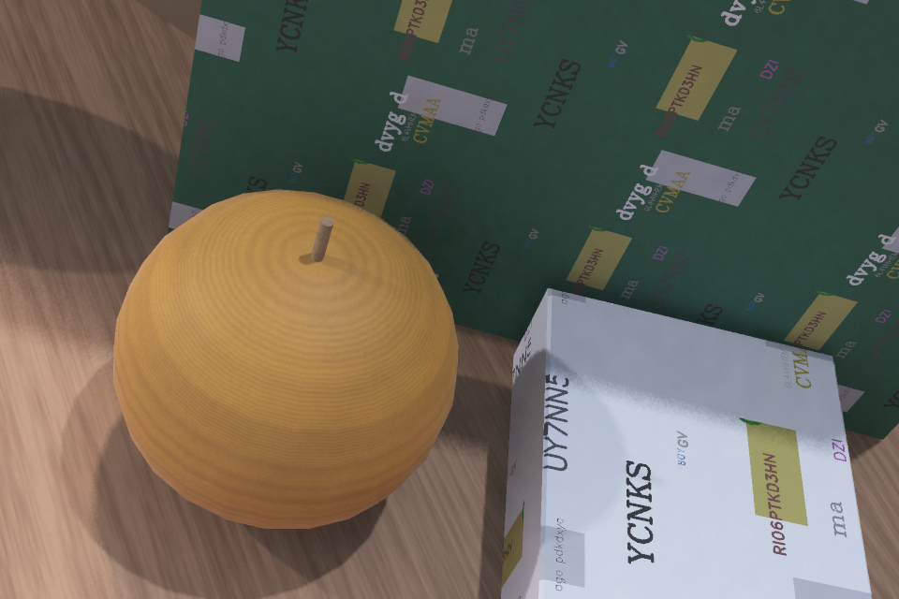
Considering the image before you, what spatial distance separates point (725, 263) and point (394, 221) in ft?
0.26

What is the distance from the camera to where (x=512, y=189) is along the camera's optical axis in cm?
28.7

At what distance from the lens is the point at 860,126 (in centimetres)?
26.2

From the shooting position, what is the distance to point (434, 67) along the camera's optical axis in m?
0.26

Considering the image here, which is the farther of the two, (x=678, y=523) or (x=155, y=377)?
(x=678, y=523)

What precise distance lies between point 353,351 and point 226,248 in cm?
3.2

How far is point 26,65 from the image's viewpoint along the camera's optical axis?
0.34 m

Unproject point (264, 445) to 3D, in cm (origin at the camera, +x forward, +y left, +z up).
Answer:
(23.2, 3.4, -2.7)

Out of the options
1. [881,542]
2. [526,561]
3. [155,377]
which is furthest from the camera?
[881,542]

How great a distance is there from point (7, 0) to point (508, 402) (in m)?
0.18

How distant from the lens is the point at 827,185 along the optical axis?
0.902 ft

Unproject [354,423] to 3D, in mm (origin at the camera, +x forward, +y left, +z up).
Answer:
(234, 18, -23)

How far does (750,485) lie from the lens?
0.28 m

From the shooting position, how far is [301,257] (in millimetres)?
238

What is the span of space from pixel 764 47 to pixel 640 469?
9.2 cm

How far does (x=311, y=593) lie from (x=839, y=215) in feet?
0.47

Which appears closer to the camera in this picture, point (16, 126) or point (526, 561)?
point (526, 561)

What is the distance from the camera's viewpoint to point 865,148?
26.6 cm

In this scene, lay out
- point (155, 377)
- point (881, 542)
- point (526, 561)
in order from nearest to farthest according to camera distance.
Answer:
point (155, 377)
point (526, 561)
point (881, 542)

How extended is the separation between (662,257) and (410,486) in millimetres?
79

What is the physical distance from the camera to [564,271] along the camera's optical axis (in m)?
0.30

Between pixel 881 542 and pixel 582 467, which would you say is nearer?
pixel 582 467

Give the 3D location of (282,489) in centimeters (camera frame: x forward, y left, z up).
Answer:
(23.7, 3.1, -3.6)
